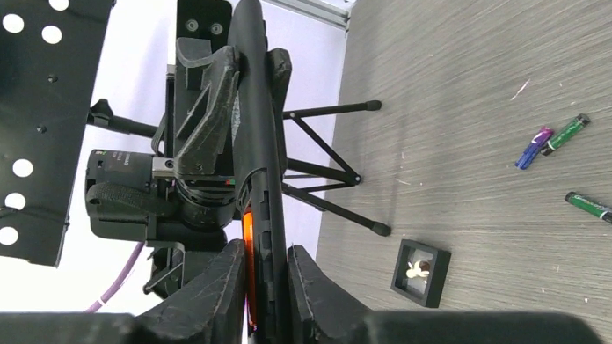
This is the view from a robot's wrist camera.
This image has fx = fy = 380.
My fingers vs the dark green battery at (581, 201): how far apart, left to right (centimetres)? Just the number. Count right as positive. +25.4
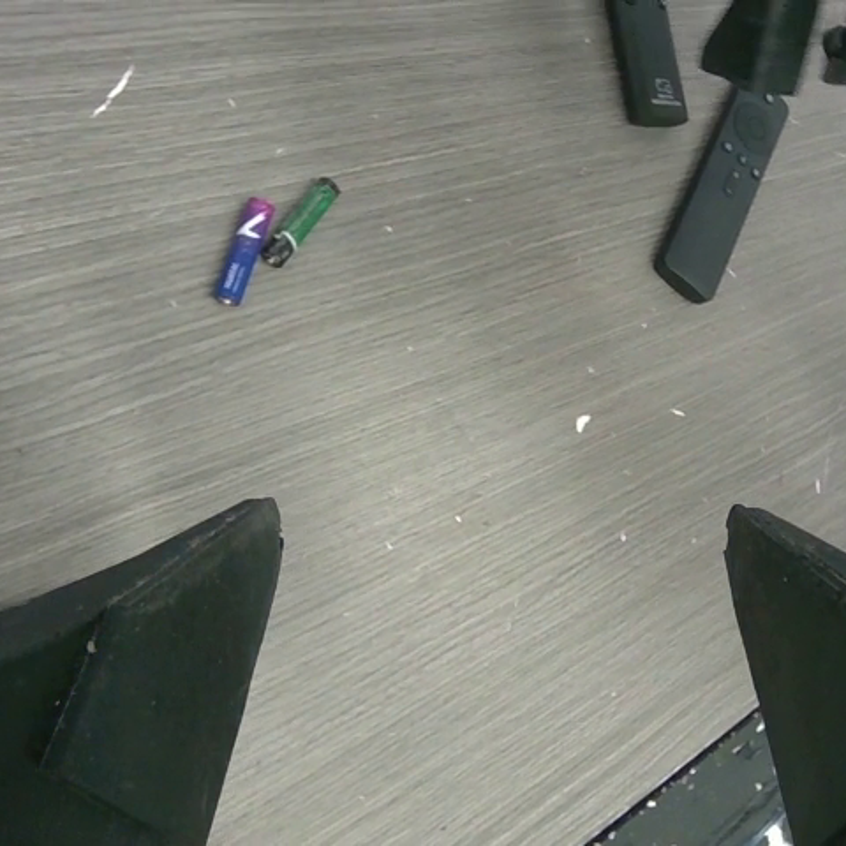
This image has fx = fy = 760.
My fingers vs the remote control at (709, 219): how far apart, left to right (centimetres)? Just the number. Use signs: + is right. +11.3
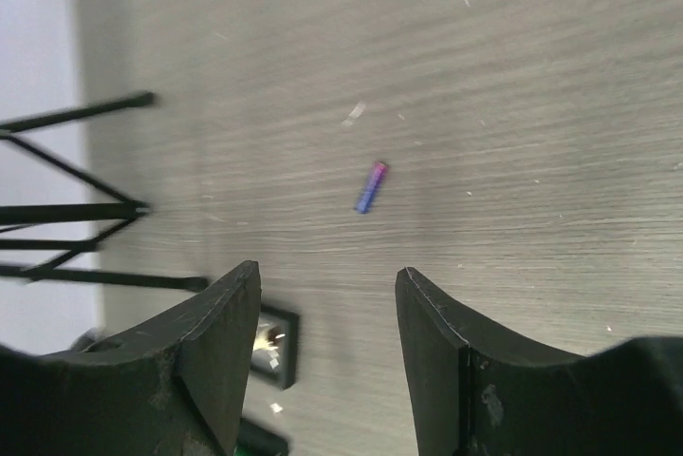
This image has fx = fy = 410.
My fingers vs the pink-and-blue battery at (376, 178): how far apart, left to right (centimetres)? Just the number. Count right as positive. +3.5
